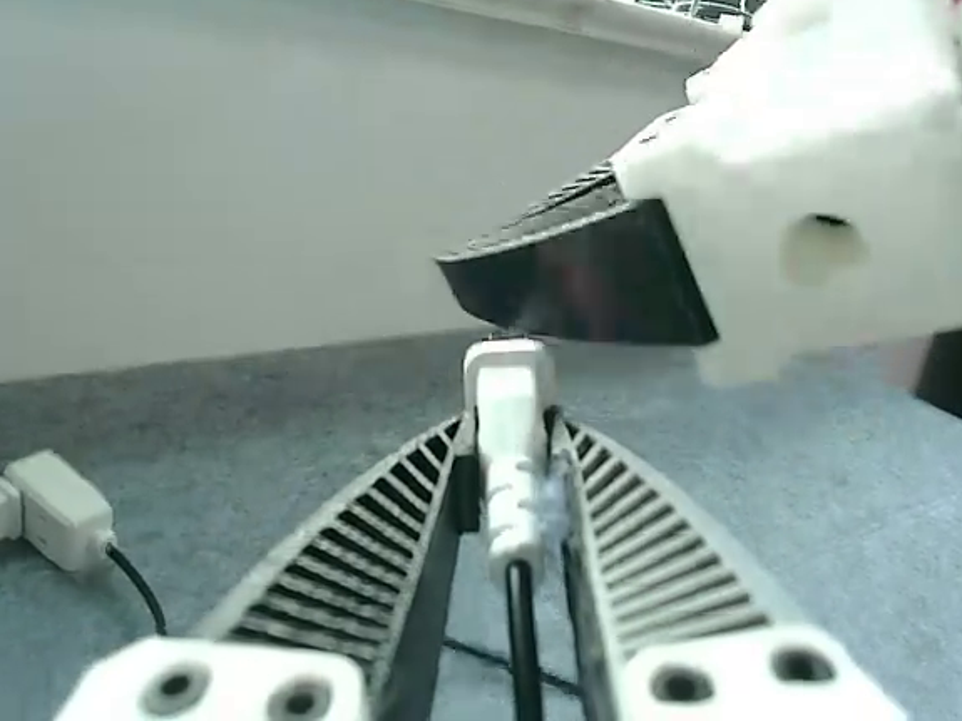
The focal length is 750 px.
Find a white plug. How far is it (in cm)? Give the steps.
Pixel: (64, 511)
Opposite edges: (11, 463), (105, 558)
Size in pixels = √((105 − 11)² + (558 − 463)²) = 134 px
Actual size ≈ 5.8 cm
Distance = focal length × actual size / size in pixels = 750 × 5.8 / 134 = 32.5 cm
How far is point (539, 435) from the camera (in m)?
0.12
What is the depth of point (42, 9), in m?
0.36
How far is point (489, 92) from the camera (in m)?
0.53
